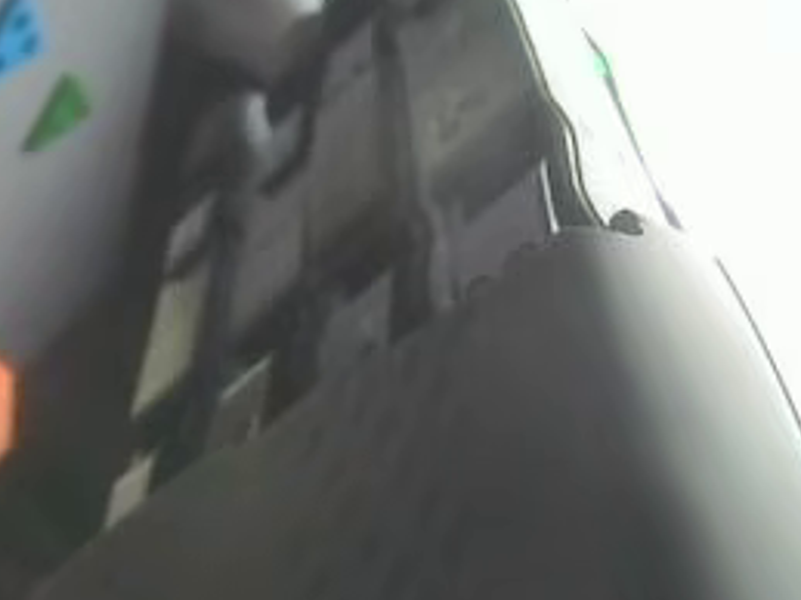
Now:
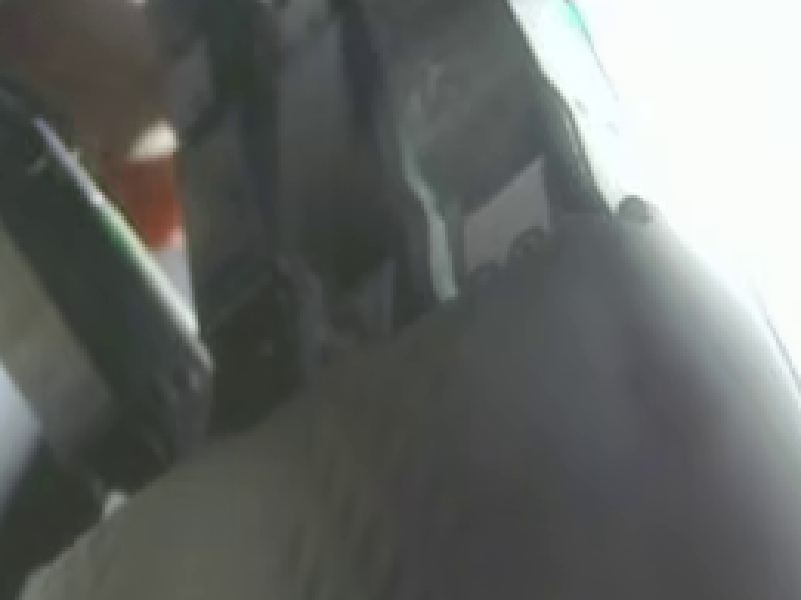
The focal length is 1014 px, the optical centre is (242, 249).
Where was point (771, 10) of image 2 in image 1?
out of view
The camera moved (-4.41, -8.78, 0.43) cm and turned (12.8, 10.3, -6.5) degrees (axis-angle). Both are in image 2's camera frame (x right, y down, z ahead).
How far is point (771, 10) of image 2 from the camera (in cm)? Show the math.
Match in image 1: out of view, so can't triangulate
Depth by eye ≈ 30.6 cm
